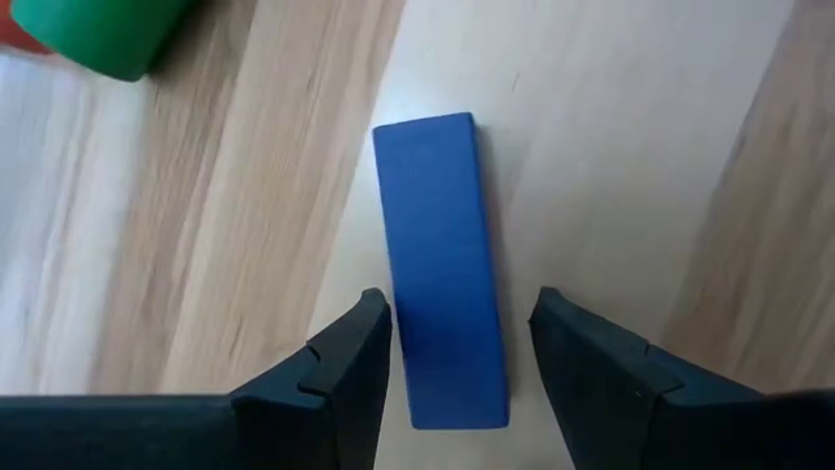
Q1. For the green cylinder @ (106, 33) to stay on its side of the gripper but get farther away, must it move right or left in the camera's view?
A1. Left.

Q2. Suppose the dark blue block @ (427, 150) stays put and the green cylinder @ (106, 33) is blown toward it. Would the green cylinder @ (106, 33) drift to the right in the photo?
A2. Yes.

